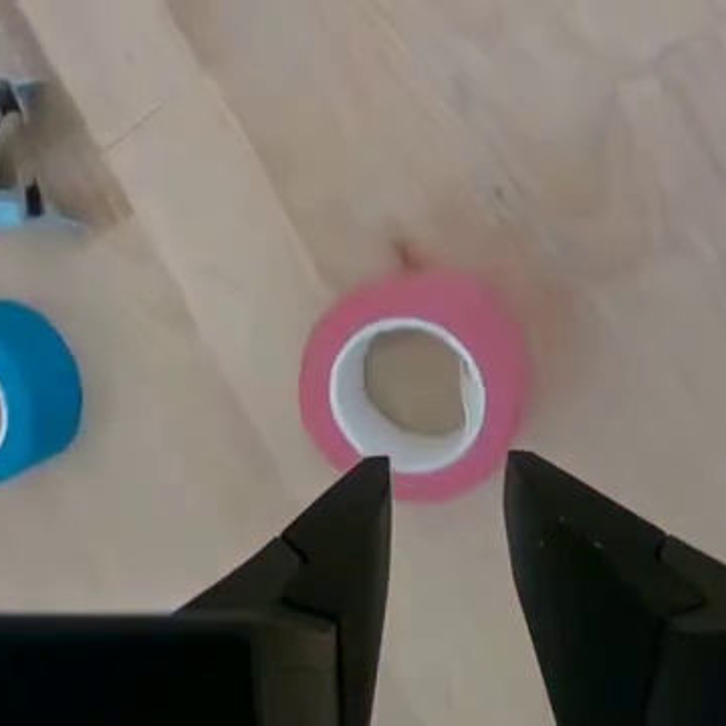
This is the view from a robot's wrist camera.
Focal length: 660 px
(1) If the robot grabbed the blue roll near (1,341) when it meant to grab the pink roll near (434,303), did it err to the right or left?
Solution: left
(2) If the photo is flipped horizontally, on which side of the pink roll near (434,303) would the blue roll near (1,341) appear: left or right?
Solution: right
